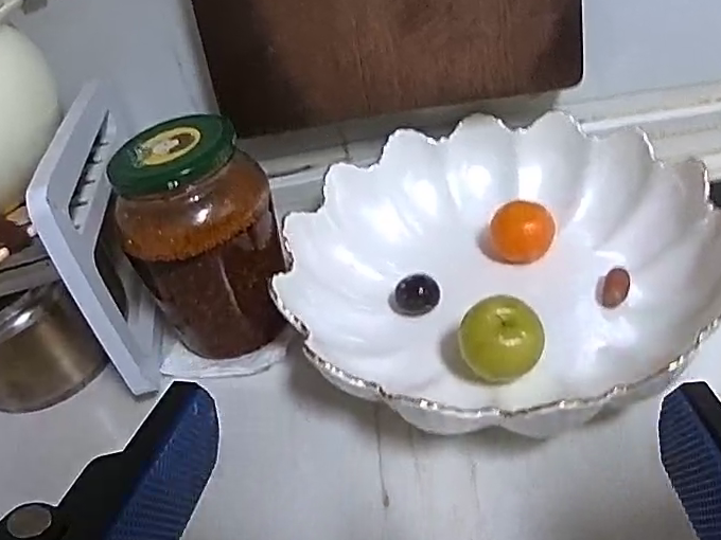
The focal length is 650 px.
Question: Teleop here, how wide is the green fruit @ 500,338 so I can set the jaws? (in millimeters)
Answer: 46

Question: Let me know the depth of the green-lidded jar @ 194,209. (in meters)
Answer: 0.352

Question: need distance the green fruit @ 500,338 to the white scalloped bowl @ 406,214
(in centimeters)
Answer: 15.8

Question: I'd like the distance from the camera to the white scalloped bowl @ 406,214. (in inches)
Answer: 18.6

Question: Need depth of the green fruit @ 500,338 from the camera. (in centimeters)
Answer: 34.0

